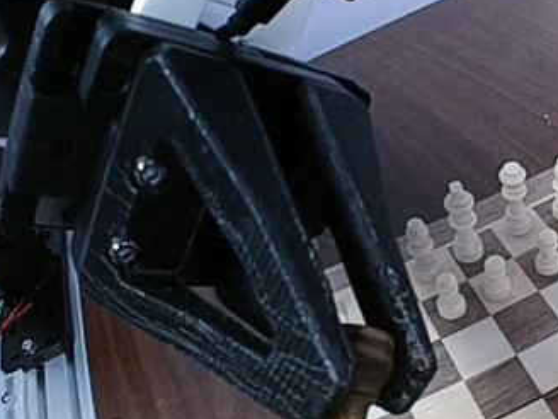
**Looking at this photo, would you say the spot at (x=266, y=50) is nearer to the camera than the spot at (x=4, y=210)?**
No.

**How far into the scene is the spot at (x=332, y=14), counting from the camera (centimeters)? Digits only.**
66.1

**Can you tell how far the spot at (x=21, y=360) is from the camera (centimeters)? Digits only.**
42.1

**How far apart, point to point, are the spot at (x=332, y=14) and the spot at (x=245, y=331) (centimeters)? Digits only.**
61.2

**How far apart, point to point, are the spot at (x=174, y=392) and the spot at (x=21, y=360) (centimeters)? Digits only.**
14.7

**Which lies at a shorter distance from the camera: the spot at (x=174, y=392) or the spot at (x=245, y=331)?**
spot at (x=245, y=331)

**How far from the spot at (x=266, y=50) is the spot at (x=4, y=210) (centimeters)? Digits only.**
8.4

